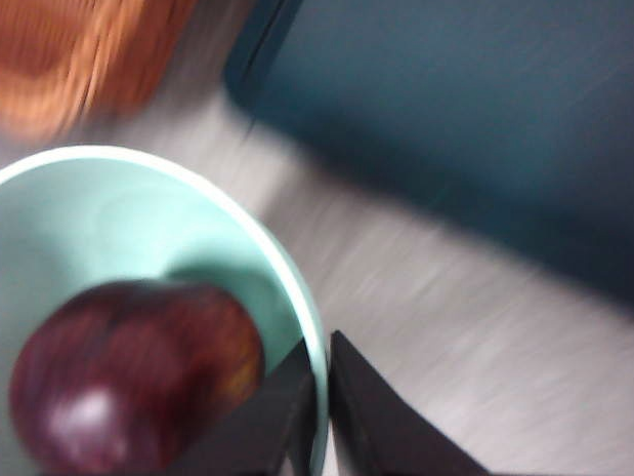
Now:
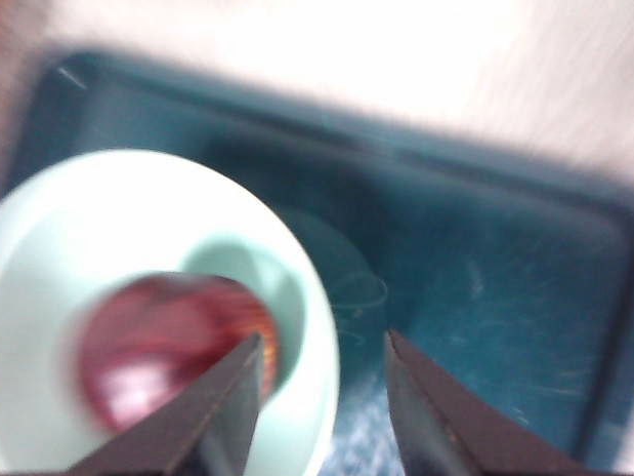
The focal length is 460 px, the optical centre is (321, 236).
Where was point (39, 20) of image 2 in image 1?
out of view
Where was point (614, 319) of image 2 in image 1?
out of view
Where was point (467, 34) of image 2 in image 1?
out of view
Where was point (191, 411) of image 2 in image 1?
on the gripper
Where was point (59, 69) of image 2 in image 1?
out of view
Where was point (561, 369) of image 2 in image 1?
out of view
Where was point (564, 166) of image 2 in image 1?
out of view
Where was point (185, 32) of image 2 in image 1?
out of view
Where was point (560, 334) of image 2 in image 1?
out of view
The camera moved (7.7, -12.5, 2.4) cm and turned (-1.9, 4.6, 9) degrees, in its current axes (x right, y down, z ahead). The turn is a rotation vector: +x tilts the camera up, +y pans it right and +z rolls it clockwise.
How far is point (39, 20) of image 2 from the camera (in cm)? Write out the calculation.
Same point in image 1: out of view, so can't triangulate
Estimated depth ≈ 21.3 cm
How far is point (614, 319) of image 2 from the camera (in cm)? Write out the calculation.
Same point in image 1: out of view, so can't triangulate
Estimated depth ≈ 15.4 cm
